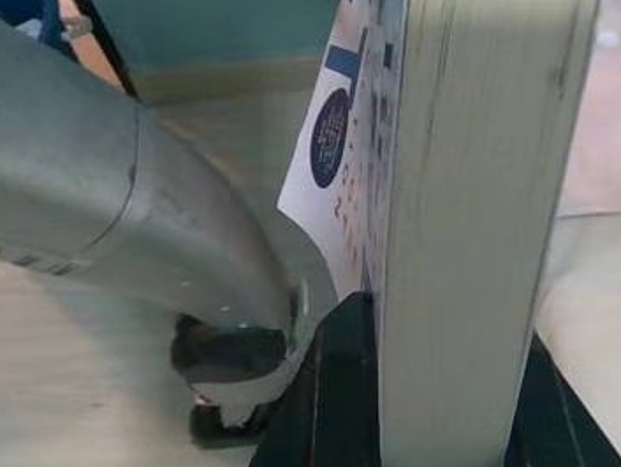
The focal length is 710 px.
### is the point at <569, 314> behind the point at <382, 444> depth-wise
yes

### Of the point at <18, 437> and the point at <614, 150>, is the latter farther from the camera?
no

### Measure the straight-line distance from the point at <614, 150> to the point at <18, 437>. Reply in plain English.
I get 79.8 cm.

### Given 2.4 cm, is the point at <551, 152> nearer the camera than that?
no

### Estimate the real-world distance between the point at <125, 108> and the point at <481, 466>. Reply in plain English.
32.8 cm or so.

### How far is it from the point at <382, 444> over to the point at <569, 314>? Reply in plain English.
That's roughly 42.4 cm.

